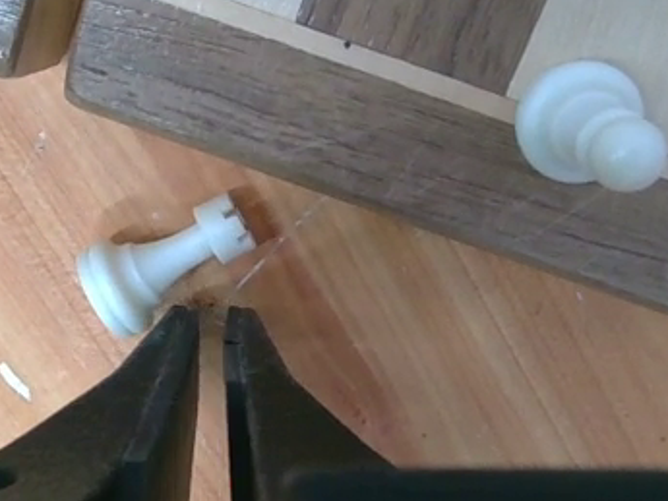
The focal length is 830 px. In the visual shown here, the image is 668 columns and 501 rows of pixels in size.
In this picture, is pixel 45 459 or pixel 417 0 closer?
pixel 45 459

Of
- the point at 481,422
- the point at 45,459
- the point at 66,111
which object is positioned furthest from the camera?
the point at 481,422

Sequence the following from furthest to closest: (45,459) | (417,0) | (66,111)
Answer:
(66,111)
(417,0)
(45,459)

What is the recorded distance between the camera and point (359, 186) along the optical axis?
11.7 cm

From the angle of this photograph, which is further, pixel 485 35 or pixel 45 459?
pixel 485 35

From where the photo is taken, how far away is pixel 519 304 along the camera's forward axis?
0.152 meters

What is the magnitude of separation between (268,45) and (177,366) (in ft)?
0.151

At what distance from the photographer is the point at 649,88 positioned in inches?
4.47

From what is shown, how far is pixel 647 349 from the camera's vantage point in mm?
155

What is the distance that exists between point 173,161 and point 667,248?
78mm

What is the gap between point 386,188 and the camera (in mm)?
117

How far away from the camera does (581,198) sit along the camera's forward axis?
0.388ft

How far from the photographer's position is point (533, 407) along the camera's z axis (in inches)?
6.25

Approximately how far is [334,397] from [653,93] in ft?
0.255

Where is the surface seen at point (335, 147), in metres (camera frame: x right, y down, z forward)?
(0.000, -0.014, 0.115)

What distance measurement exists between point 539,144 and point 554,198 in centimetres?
1.1

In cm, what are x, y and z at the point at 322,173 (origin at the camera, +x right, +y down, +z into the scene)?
(-0.2, -1.1, 11.6)

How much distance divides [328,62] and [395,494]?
0.278 feet

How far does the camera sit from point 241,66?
111mm

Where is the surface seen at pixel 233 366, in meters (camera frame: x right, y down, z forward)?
(-0.015, 0.017, 0.123)

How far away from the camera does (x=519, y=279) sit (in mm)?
150

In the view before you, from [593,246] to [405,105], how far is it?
3.3cm

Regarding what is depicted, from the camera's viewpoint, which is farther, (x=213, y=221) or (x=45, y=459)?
(x=213, y=221)
